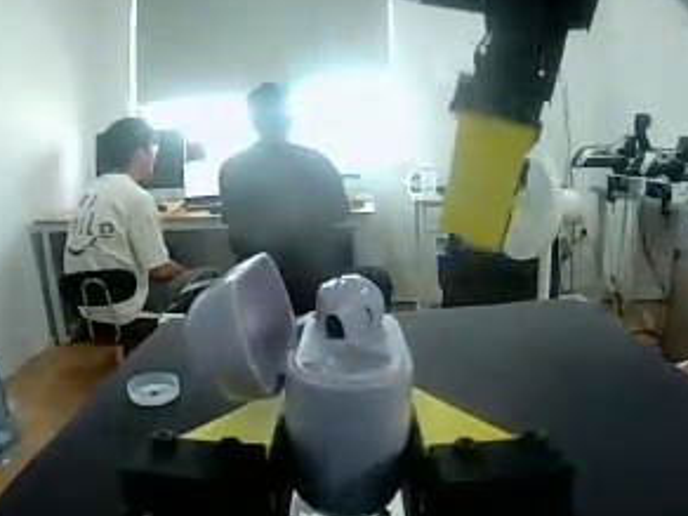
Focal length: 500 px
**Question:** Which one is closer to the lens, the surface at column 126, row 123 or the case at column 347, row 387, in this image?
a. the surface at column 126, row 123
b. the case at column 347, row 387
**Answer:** b.

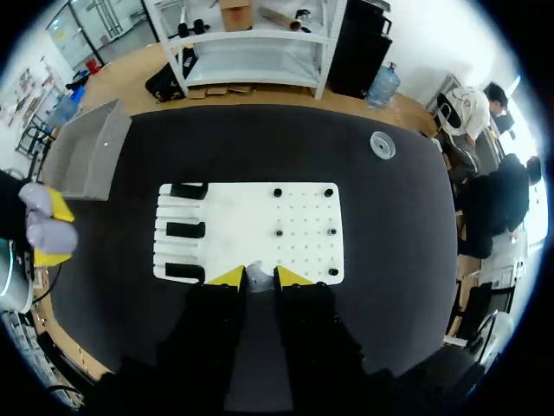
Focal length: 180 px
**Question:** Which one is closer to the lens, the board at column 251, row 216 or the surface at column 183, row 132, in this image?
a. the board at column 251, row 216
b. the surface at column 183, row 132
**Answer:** a.

